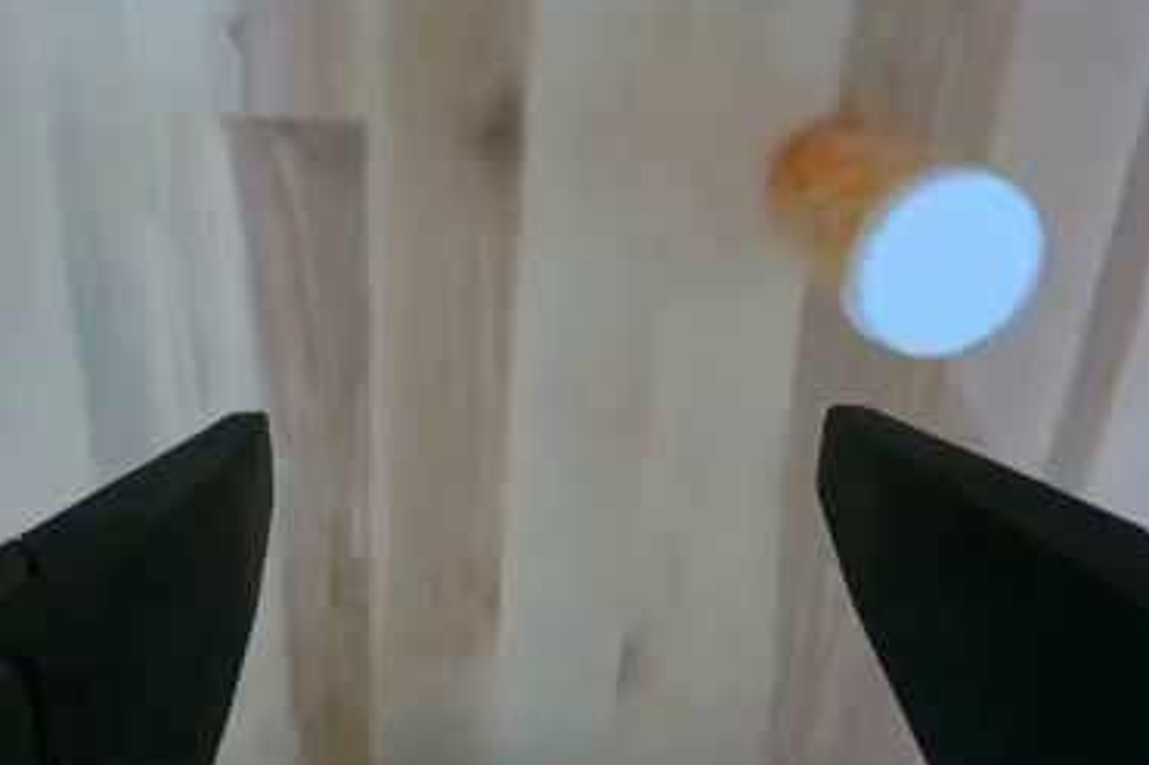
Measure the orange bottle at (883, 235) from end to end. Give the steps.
Actual size ≈ 7.6 cm
Endpoints: (765, 185), (1027, 297)
Apparent size = √((1027 - 765)² + (297 - 185)²) = 285 px
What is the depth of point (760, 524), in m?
0.328
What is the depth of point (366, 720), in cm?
35.2
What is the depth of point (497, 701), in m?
0.351
